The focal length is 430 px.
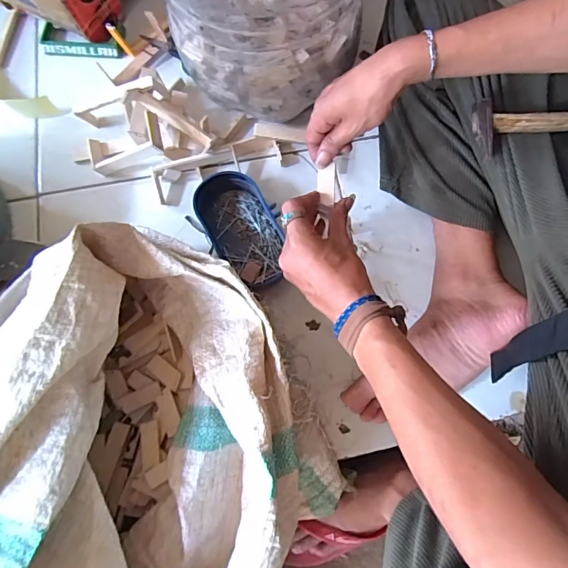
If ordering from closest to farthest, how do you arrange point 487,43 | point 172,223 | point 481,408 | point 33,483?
point 487,43 < point 33,483 < point 481,408 < point 172,223

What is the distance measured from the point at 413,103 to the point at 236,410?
398 mm

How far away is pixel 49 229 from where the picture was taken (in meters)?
0.595

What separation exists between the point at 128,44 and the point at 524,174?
22.89 inches

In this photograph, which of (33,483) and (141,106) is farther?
(141,106)

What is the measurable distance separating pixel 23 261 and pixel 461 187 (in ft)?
1.775

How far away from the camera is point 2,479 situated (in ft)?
1.365

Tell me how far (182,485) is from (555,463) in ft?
1.062

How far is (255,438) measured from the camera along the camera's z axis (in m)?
0.404

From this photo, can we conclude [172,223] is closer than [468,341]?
No

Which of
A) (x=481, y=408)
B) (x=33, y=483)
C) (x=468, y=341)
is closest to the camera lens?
(x=33, y=483)

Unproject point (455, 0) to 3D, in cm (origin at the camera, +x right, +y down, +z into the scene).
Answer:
(21.0, -34.7, 47.0)

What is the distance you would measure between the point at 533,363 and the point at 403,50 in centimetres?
30.1

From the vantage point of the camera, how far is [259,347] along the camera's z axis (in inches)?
16.87

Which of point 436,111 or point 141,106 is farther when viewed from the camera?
point 141,106

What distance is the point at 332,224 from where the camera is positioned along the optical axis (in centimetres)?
44.7

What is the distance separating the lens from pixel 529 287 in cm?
40.4

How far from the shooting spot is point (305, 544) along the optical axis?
1.925ft

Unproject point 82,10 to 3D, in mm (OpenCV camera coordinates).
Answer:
(-270, -377, 590)

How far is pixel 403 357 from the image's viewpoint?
13.27 inches

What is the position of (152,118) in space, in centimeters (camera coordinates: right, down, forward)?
(-16.0, -21.1, 54.5)

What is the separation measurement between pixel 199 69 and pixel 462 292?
0.415 m

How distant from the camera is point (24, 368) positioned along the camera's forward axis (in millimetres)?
386
